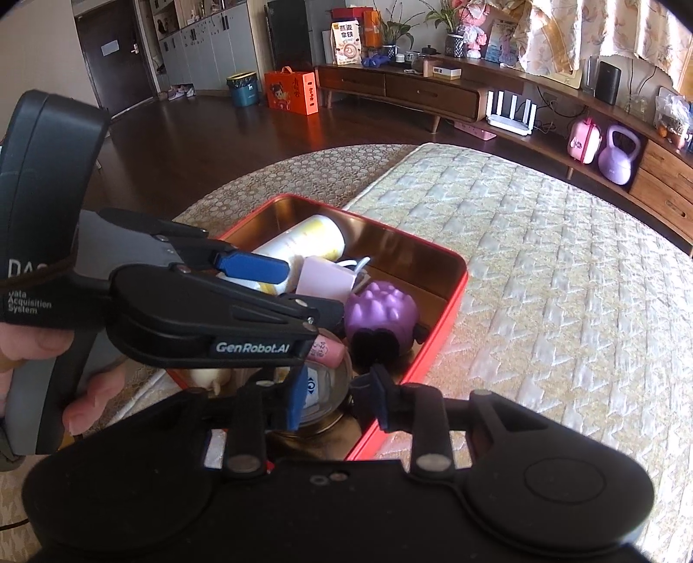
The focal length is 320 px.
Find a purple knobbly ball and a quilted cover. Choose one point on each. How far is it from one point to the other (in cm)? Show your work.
Purple knobbly ball: pixel (381, 307), depth: about 20.3 cm
Quilted cover: pixel (574, 321), depth: about 24.1 cm
Offset across the image: about 19.1 cm
Depth offset = 24.1 - 20.3 = 3.8 cm
Straight-line distance = sqrt(offset across the image^2 + depth offset^2) = sqrt(19.1^2 + 3.8^2) = 19.5 cm
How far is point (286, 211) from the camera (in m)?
0.291
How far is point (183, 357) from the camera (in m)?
0.098
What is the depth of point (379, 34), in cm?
158.7
